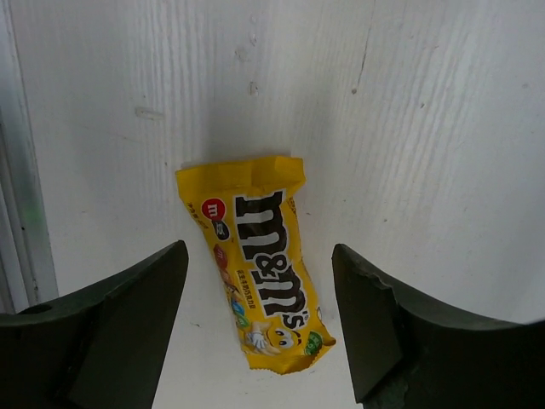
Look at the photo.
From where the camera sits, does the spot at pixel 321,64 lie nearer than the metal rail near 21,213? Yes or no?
Yes

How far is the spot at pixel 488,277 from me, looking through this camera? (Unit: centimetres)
20.6

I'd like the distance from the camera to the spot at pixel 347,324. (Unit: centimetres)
11.5

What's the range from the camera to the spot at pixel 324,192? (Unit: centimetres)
17.8

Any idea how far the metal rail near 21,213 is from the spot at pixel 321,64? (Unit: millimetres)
175

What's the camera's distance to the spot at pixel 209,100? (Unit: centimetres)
15.7

